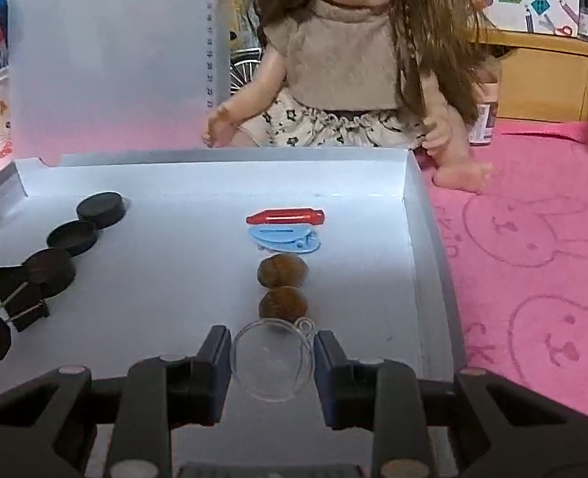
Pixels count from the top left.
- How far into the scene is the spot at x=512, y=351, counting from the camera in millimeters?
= 189
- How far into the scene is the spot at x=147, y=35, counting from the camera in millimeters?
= 344
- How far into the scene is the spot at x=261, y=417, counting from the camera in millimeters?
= 169
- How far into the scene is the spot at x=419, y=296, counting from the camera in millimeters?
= 217
